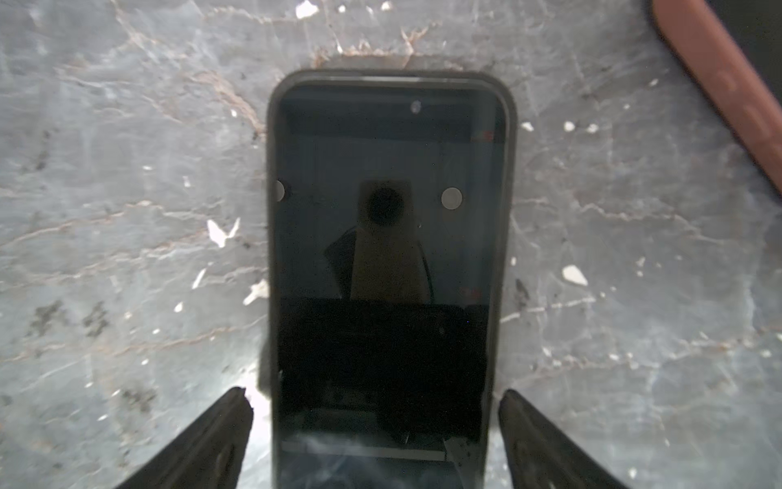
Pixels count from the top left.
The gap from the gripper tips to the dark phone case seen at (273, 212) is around 71 mm.
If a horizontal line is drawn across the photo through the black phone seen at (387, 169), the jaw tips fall below it.
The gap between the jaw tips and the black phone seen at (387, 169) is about 74 mm.
